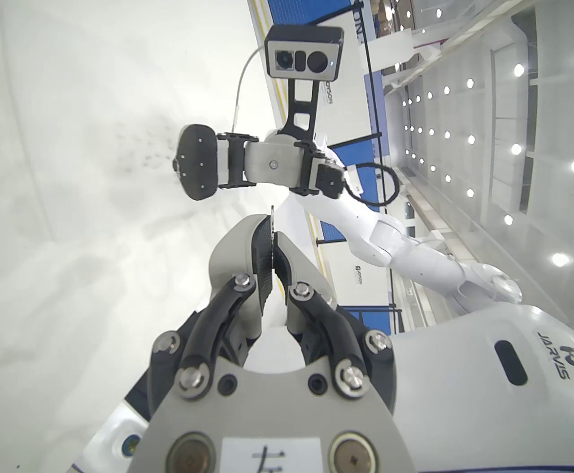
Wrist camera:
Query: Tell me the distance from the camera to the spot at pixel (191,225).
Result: Roughly 0.32 m.
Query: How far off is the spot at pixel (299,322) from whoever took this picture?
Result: Roughly 0.09 m.
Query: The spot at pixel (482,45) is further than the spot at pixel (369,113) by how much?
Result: Roughly 0.86 m.
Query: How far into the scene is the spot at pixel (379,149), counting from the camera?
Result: Roughly 2.71 m.
